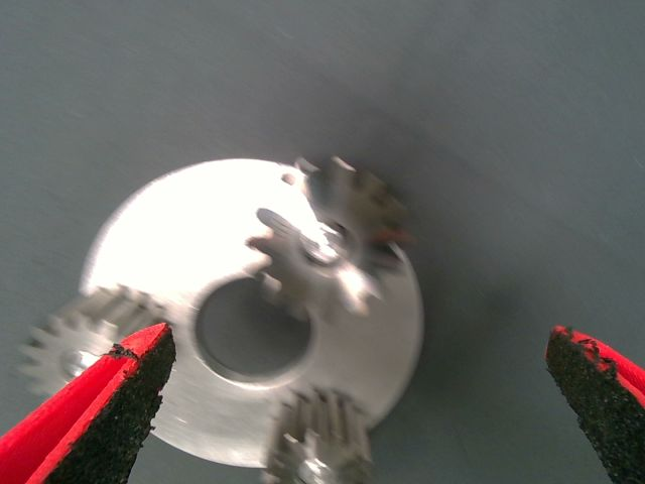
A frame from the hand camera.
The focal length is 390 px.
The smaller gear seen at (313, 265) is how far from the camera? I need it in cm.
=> 13.2
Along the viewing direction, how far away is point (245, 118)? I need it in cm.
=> 13.9
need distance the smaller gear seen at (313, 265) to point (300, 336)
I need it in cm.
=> 4.4
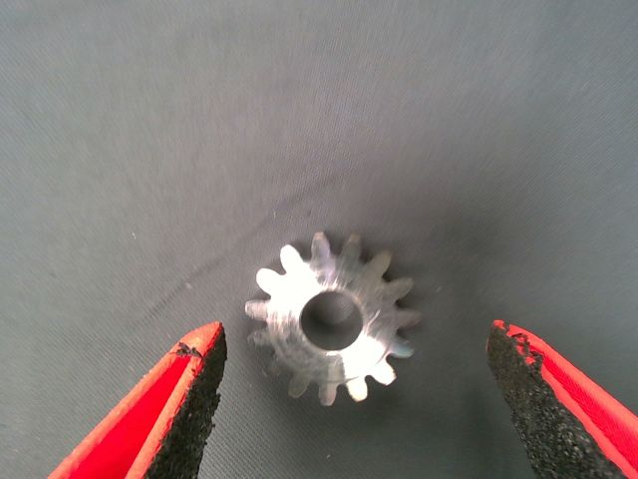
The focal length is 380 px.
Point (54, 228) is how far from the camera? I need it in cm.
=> 11.5
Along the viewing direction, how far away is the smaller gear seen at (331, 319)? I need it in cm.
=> 10.6
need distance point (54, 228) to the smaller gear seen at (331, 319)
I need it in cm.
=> 8.8
